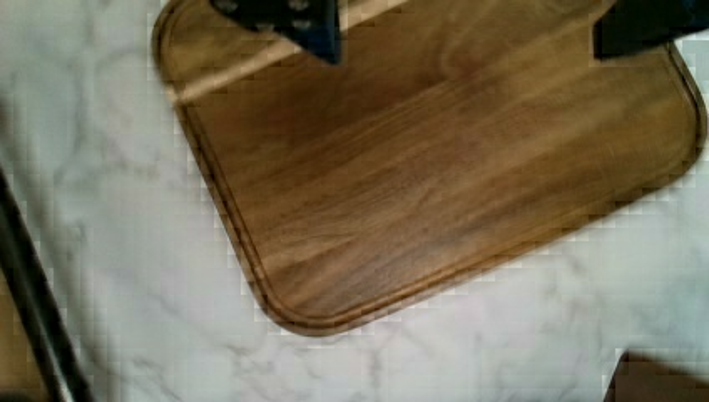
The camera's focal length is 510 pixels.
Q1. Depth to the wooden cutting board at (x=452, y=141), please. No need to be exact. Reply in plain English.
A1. Approximately 16in.

